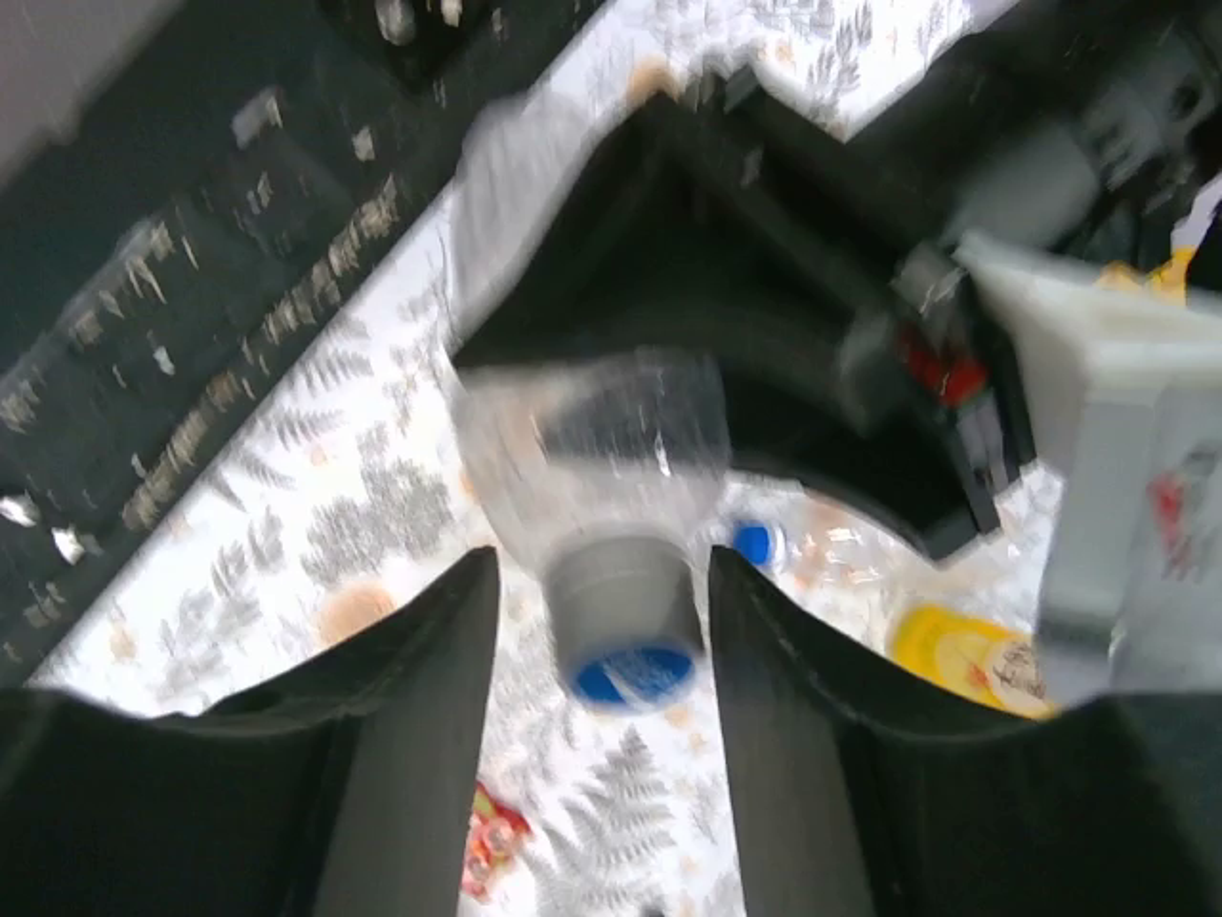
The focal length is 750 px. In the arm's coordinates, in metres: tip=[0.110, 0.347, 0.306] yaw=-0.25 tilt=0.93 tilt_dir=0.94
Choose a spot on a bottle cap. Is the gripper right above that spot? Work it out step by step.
Bottle cap: at (621, 602)
Going straight down, the gripper lands at: (604, 563)
Gap right in the image ≈ -0.002 m
Gap up in the image ≈ -0.005 m
Image right, in the arm's axes = (cos(yaw), sin(yaw)) = (cos(-0.25), sin(-0.25)) = (0.969, -0.247)
Image up, in the arm's axes = (-sin(yaw), cos(yaw)) = (0.247, 0.969)
Move = gap right * image right + gap up * image up = -0.002 * (0.969, -0.247) + (-0.005) * (0.247, 0.969) = (-0.003, -0.004) m
Goal = tip + move = (0.110, 0.347) + (-0.003, -0.004) = (0.107, 0.343) m
Length of the move = sqrt((-0.003)^2 + (-0.004)^2) = 0.005 m
Lined up (within 0.02 m)? 0.005 < 0.02, so yes
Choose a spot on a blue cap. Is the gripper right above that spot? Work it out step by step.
Blue cap: at (753, 535)
Going straight down, the gripper lands at: (604, 563)
Gap right in the image ≈ 0.232 m
Gap up in the image ≈ -0.036 m, ignoring height (the point only appears above the landing spot because of the viewpoint)
Image right, in the arm's axes = (cos(yaw), sin(yaw)) = (cos(-0.25), sin(-0.25)) = (0.969, -0.247)
Image up, in the arm's axes = (-sin(yaw), cos(yaw)) = (0.247, 0.969)
Move = gap right * image right + gap up * image up = 0.232 * (0.969, -0.247) + (-0.036) * (0.247, 0.969) = (0.216, -0.092) m
Goal = tip + move = (0.110, 0.347) + (0.216, -0.092) = (0.326, 0.255) m
Length of the move = sqrt(0.216^2 + (-0.092)^2) = 0.235 m
Lined up (within 0.02 m)? 0.235 >= 0.02, so no
